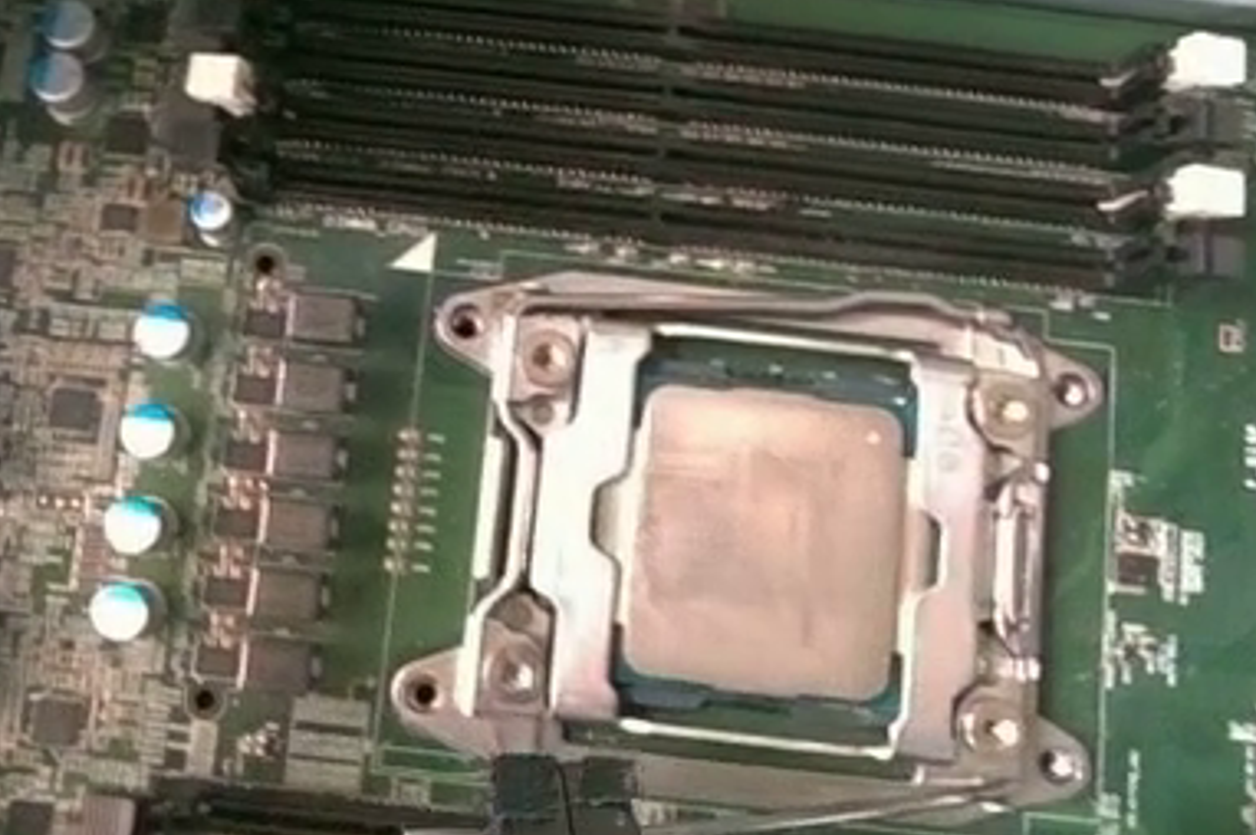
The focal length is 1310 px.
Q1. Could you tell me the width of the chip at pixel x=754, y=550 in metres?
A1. About 0.040 m, judging by the image.

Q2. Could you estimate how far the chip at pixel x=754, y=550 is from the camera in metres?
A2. Somewhere near 0.188 m.

